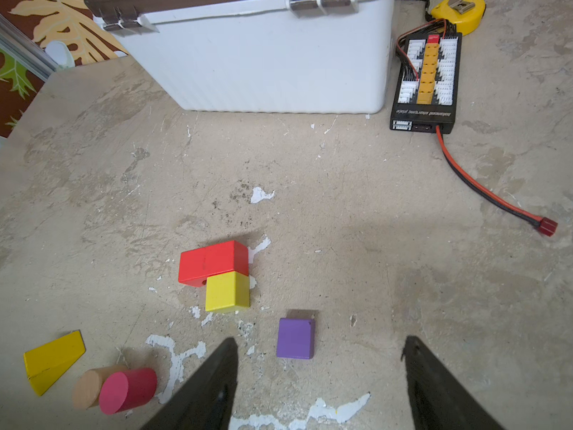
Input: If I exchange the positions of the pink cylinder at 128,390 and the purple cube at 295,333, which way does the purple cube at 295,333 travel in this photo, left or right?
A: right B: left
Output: B
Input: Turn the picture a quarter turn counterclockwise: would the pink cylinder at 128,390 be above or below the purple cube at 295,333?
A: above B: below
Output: B
